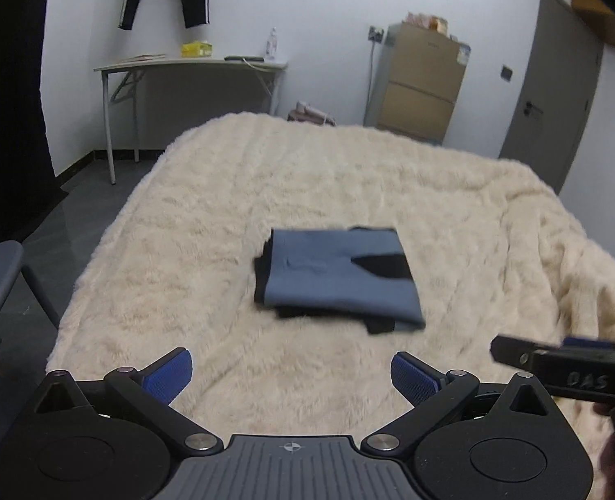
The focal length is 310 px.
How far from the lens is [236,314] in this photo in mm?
358

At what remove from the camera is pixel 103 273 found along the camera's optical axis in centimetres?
36.5

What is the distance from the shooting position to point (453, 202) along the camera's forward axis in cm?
70.8

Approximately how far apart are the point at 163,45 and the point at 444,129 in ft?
5.245

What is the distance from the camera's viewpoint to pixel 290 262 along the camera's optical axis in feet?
1.379

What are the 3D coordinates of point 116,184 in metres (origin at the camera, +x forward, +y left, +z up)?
(1.508, 1.088, 0.408)

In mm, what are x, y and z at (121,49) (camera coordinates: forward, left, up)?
(1306, 1079, 1252)

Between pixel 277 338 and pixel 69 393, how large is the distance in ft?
0.955

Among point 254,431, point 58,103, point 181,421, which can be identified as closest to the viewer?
point 181,421

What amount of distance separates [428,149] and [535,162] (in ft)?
5.066

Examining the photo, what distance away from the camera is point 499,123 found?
5.438ft

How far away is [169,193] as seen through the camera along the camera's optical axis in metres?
0.506

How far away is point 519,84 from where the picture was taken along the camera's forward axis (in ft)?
4.842

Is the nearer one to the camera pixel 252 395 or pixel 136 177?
pixel 252 395

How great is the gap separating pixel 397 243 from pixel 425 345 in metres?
0.184

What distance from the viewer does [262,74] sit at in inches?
50.25

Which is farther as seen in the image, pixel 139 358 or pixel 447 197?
pixel 447 197

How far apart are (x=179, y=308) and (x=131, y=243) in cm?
14.6

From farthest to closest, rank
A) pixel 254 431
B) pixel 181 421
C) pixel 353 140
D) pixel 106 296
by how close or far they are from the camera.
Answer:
pixel 353 140, pixel 106 296, pixel 254 431, pixel 181 421

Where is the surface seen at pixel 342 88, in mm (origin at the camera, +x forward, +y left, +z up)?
(1604, -210, 941)

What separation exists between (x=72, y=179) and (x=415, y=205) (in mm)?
1951

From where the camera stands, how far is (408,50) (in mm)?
1150

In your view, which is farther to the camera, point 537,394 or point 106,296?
point 106,296
